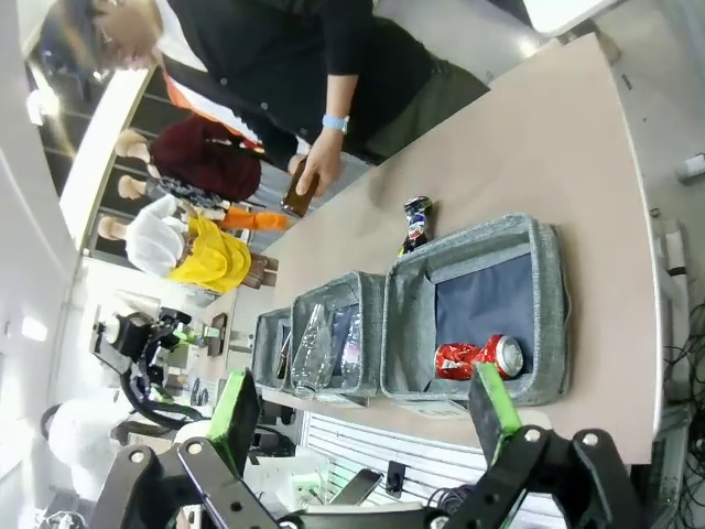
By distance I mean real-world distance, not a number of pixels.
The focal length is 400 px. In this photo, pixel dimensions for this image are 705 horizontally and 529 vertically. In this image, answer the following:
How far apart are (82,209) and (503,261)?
6159 millimetres

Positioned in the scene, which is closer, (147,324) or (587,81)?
(587,81)

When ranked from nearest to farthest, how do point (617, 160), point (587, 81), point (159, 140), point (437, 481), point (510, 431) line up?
point (510, 431), point (617, 160), point (587, 81), point (437, 481), point (159, 140)

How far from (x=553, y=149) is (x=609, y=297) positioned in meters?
0.233

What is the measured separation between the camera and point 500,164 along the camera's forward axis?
1.953 feet

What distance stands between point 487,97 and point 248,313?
7.321 feet

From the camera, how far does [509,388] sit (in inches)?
18.47

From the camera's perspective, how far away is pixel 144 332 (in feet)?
1.809

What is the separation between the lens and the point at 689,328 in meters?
0.871

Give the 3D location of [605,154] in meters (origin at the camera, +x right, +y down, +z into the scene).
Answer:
(0.326, -0.153, 0.428)

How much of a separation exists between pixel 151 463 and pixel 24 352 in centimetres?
459.9

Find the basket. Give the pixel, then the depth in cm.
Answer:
(554, 309), 41.2 cm

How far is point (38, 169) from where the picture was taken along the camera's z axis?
2.687m

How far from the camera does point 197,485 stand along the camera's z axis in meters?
0.080

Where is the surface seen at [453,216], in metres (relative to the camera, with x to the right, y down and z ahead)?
(0.173, -0.098, 0.673)

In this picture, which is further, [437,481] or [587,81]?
[437,481]

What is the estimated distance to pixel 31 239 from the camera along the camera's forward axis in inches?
116.50

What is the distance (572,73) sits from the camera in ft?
1.595
